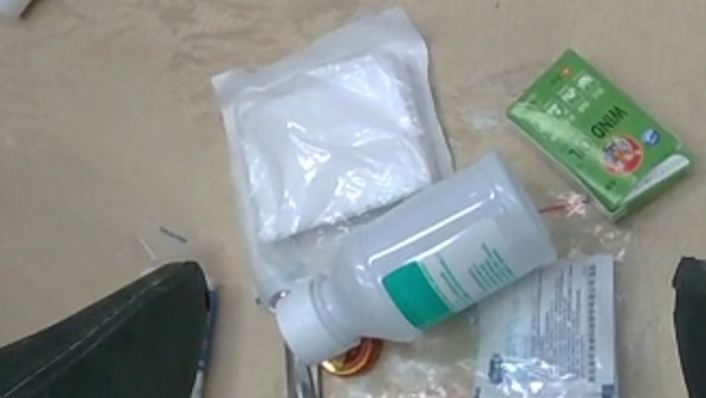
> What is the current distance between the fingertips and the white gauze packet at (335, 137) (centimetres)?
~19.9 centimeters
